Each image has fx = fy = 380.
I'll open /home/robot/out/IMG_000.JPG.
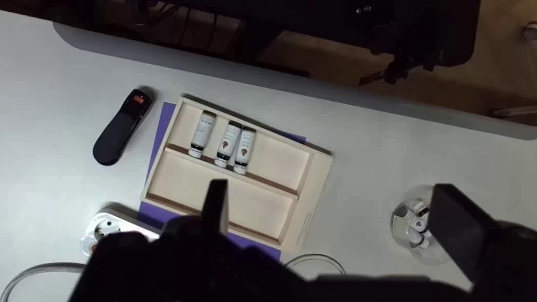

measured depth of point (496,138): 778 millimetres
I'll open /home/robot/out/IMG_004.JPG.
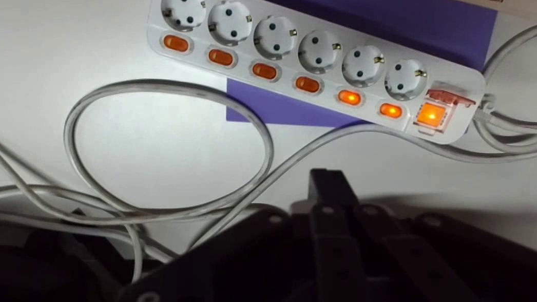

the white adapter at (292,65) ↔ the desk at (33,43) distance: 257 millimetres
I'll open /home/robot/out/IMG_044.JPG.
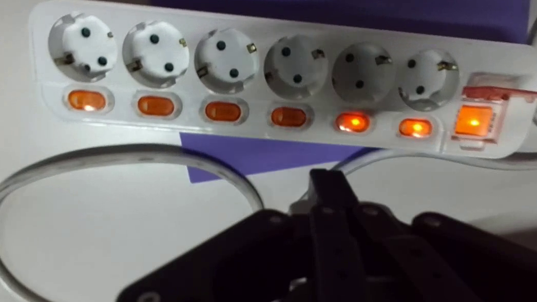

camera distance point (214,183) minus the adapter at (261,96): 56 millimetres
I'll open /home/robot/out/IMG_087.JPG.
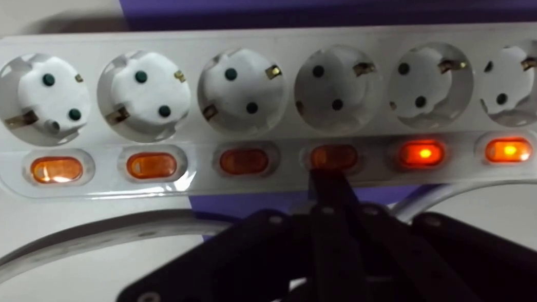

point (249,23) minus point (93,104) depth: 34 millimetres
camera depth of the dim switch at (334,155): 176 millimetres
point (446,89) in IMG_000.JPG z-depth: 1604 millimetres
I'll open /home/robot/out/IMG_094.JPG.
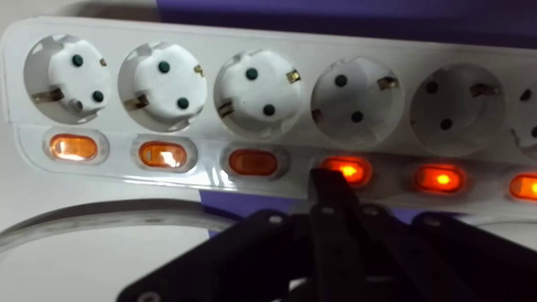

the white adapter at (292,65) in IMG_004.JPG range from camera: 346 millimetres
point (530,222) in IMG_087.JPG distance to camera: 237 millimetres
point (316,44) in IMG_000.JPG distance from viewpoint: 1520 millimetres
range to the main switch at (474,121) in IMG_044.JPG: 249 millimetres
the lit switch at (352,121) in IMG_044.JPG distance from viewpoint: 244 millimetres
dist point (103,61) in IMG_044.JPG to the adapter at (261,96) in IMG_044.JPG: 105 millimetres
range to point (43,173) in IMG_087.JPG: 166 millimetres
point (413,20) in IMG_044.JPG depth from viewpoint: 264 millimetres
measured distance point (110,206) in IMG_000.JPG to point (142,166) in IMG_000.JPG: 82 millimetres
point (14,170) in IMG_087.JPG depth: 166 millimetres
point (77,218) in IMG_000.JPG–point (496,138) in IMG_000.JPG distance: 802 millimetres
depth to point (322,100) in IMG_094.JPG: 178 millimetres
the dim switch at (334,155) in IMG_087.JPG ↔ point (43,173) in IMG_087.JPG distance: 132 millimetres
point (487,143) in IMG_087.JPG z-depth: 181 millimetres
